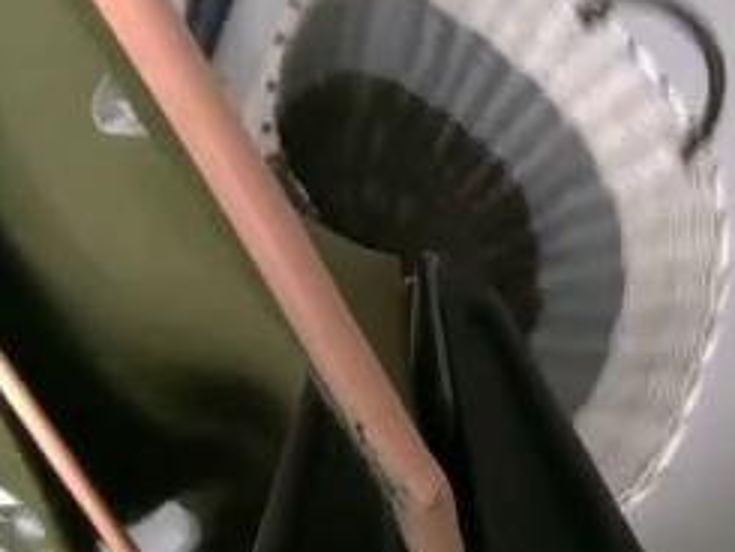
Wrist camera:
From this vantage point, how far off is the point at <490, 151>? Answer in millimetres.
1040 millimetres

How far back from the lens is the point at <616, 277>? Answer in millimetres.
900 millimetres

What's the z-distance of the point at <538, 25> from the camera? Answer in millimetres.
835 millimetres

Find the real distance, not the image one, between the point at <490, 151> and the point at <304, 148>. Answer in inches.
7.8 inches

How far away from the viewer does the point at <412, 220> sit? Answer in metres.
1.084 metres

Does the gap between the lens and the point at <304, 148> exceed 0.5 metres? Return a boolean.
True

